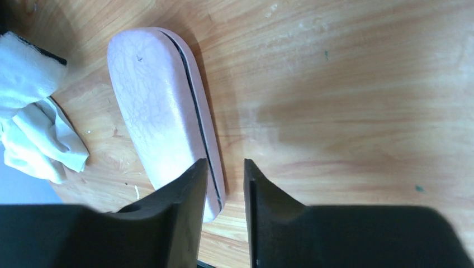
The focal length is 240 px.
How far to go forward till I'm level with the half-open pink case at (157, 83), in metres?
About 0.030 m
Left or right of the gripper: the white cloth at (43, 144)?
Left
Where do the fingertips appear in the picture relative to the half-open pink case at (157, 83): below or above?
Below
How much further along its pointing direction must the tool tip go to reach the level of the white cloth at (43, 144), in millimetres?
About 130 mm
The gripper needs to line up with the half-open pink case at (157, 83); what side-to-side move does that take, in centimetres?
3.9 cm to the left
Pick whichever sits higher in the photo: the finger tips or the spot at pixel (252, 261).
The finger tips
